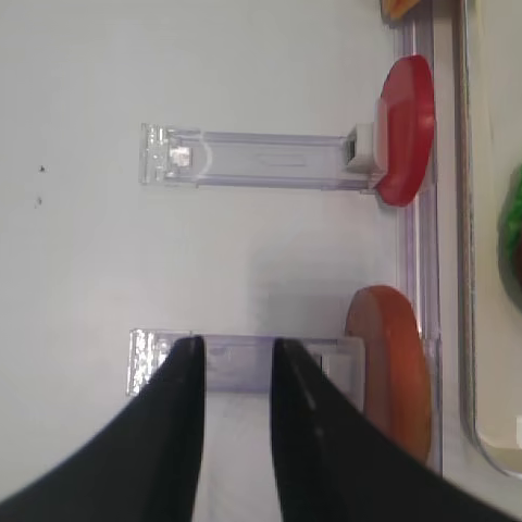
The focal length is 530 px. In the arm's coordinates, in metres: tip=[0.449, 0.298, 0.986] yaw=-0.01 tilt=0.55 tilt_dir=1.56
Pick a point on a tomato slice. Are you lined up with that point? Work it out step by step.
Tomato slice: pixel (407, 129)
Where the gripper would land: (233, 342)
Error right in the picture ~ 0.091 m
Error up in the picture ~ 0.110 m
Picture right, in the arm's axes = (cos(yaw), sin(yaw)) = (cos(-0.01), sin(-0.01)) = (1.000, -0.010)
Picture up, in the arm's axes = (-sin(yaw), cos(yaw)) = (0.010, 1.000)
Move = error right * picture right + error up * picture up = 0.091 * (1.000, -0.010) + 0.110 * (0.010, 1.000) = (0.092, 0.109) m
Goal = tip + move = (0.449, 0.298) + (0.092, 0.109) = (0.541, 0.407) m
Distance to move = sqrt(0.092**2 + 0.109**2) = 0.143 m
Lined up (within 0.02 m)? 0.143 >= 0.02, so no
